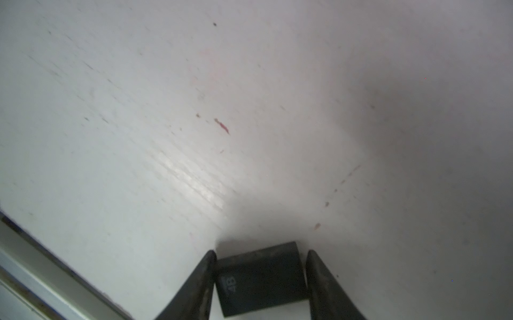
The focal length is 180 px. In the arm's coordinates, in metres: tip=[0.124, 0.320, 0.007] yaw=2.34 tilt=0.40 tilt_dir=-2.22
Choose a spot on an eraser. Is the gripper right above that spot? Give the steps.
Eraser: pixel (261, 279)
Spot straight below the gripper: (259, 261)
Offset right in the picture ≈ 0.002 m
Offset up in the picture ≈ -0.001 m
Picture right, in the arm's axes = (cos(yaw), sin(yaw)) = (cos(2.34), sin(2.34)) = (-0.696, 0.718)
Picture up, in the arm's axes = (-sin(yaw), cos(yaw)) = (-0.718, -0.696)
Move = offset right × picture right + offset up × picture up = 0.002 × (-0.696, 0.718) + (-0.001) × (-0.718, -0.696) = (-0.001, 0.002) m
New position = tip + move = (0.124, 0.320) + (-0.001, 0.002) = (0.123, 0.322) m
Distance to move = √((-0.001)² + 0.002²) = 0.002 m
Lined up (within 0.02 m)? 0.002 < 0.02, so yes
